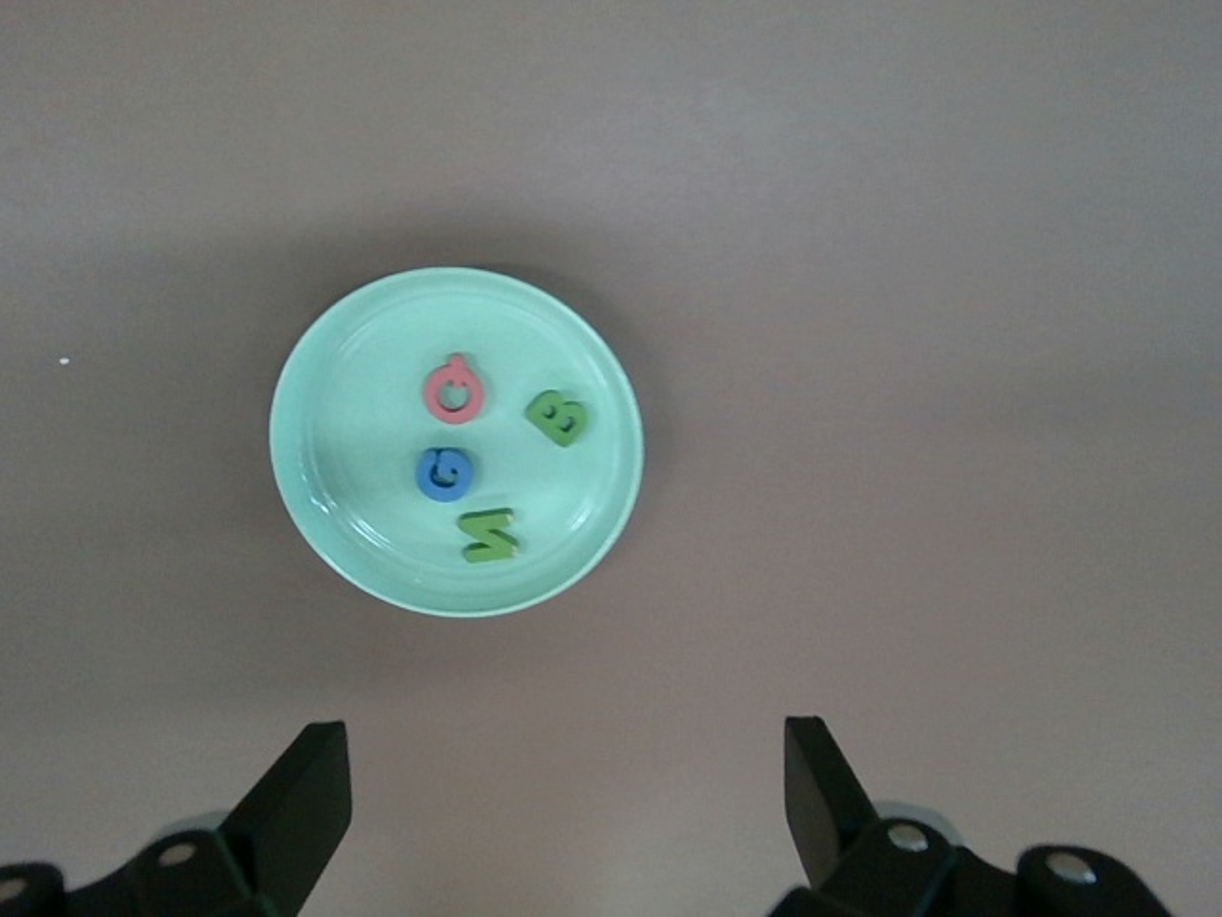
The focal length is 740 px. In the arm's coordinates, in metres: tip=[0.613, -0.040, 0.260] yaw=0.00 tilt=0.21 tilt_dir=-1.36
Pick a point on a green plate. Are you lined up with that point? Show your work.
Green plate: pixel (358, 415)
Going straight down, the gripper lands at: (569, 420)
Gap right in the image: about -0.117 m
Gap up in the image: about 0.005 m
Image right, in the arm's axes = (cos(yaw), sin(yaw)) = (cos(0.00), sin(0.00)) = (1.000, 0.000)
Image up, in the arm's axes = (-sin(yaw), cos(yaw)) = (0.000, 1.000)
Move = gap right * image right + gap up * image up = -0.117 * (1.000, 0.000) + 0.005 * (0.000, 1.000) = (-0.117, 0.005) m
New position = tip + move = (0.613, -0.040) + (-0.117, 0.005) = (0.496, -0.035) m
Distance to move = sqrt((-0.117)^2 + 0.005^2) = 0.117 m
Lined up (within 0.02 m)? 0.117 >= 0.02, so no
